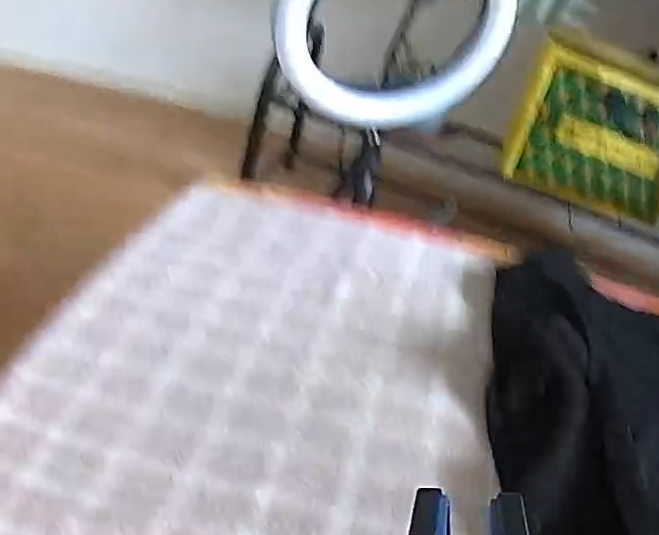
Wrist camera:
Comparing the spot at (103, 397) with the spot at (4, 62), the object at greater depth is the spot at (4, 62).
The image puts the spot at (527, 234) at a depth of 1.35 m.
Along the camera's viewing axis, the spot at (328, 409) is 0.39 m out.
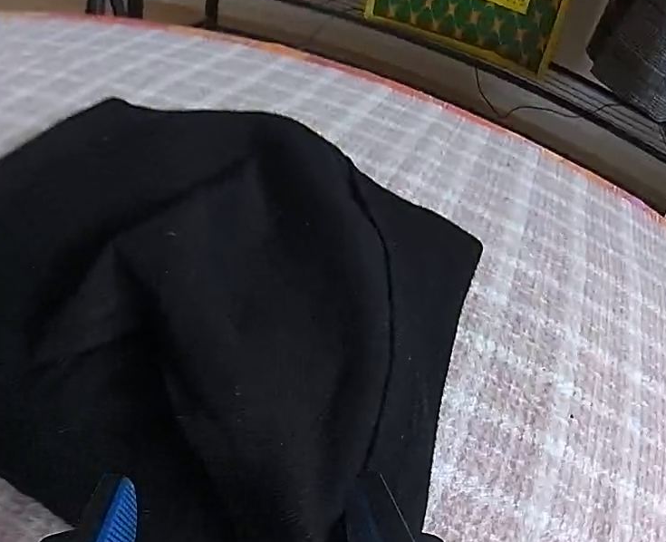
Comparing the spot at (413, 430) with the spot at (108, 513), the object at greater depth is the spot at (413, 430).
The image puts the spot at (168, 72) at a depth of 0.42 m.
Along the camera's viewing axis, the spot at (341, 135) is 0.38 m out.
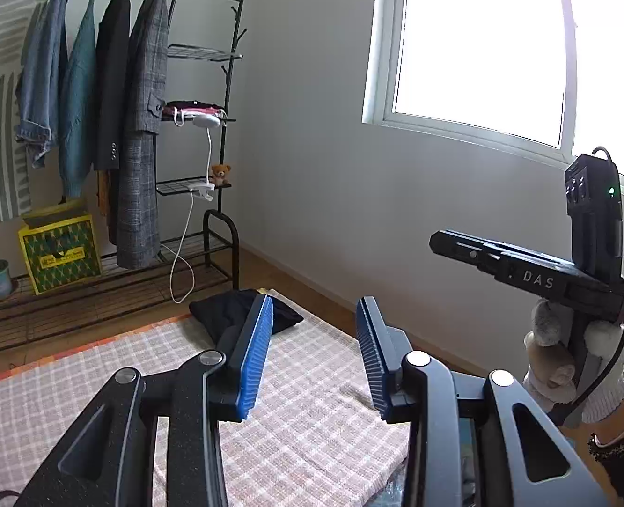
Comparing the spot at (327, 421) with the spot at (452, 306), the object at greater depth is the spot at (452, 306).
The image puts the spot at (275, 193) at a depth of 1.60 m.
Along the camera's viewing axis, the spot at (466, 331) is 1.04 m out.
